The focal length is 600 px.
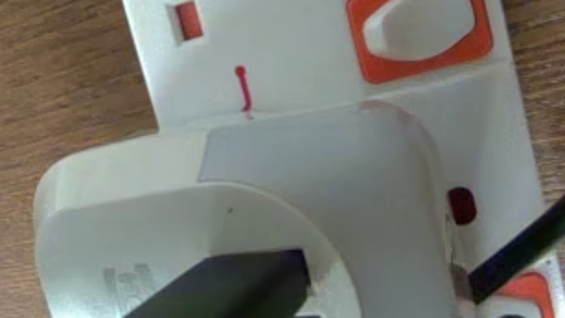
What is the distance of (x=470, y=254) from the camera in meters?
0.107

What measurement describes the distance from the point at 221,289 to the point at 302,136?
26 mm

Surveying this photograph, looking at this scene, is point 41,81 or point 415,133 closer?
point 415,133

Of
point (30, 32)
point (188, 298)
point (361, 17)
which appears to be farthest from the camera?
point (30, 32)

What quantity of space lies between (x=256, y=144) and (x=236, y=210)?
0.034ft

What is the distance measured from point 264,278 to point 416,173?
0.082 feet

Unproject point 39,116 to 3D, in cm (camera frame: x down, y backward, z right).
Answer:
(-1.2, -15.8, -6.7)

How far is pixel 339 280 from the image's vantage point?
7.7cm

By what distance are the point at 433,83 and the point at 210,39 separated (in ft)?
0.133

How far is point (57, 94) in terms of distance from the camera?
0.507 ft

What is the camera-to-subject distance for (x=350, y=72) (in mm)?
105

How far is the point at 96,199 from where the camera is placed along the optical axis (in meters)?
0.088

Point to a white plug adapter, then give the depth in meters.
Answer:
(243, 212), 0.079 meters

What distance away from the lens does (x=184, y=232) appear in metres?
0.083

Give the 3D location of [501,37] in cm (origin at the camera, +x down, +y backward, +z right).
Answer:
(-2.0, -10.4, 3.6)

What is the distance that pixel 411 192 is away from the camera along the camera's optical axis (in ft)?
0.260

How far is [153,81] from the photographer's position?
0.117 m

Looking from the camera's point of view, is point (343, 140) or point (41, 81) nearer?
point (343, 140)
